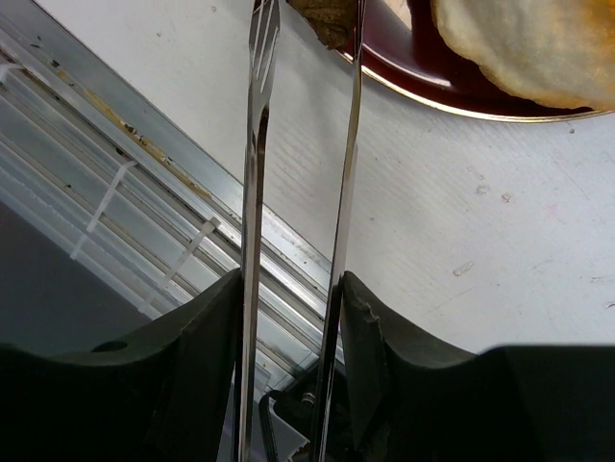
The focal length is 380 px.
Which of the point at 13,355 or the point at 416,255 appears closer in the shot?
the point at 13,355

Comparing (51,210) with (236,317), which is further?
(51,210)

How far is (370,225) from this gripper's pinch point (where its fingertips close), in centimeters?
10.9

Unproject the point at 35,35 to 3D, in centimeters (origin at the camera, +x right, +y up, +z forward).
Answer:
(-17.6, 13.0, 24.1)

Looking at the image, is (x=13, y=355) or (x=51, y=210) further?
(x=51, y=210)

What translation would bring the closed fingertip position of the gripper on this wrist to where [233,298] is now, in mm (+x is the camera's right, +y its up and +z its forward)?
(-18, -4, -26)

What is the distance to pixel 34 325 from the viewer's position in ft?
1.06

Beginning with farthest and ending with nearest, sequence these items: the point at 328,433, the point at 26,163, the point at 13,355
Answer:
the point at 328,433, the point at 26,163, the point at 13,355

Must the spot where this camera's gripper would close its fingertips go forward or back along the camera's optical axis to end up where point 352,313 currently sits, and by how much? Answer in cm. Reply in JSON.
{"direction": "back", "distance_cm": 4.5}

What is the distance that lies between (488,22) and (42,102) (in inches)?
10.79

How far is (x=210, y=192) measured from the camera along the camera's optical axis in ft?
0.85

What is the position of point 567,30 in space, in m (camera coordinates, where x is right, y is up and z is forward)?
(0.086, 0.068, 0.124)

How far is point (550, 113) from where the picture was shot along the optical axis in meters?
0.18

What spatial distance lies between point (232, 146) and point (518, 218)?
184 millimetres

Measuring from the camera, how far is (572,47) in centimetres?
12.8

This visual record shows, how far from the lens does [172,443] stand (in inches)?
2.87

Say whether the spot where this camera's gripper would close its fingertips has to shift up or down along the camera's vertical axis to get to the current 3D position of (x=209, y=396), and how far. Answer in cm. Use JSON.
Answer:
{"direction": "down", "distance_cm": 2.3}

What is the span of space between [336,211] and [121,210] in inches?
6.16

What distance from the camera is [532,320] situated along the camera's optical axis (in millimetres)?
250

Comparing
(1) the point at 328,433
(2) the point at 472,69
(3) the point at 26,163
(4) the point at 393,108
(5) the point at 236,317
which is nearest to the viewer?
(5) the point at 236,317

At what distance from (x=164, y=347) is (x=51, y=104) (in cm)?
25.9

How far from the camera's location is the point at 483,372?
3.5 centimetres

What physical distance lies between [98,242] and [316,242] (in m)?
0.17

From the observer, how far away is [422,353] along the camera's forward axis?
2.77 inches

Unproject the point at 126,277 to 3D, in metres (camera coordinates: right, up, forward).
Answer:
(-0.140, -0.032, 0.289)

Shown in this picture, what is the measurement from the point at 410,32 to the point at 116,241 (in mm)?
241

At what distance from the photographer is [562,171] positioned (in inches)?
8.51
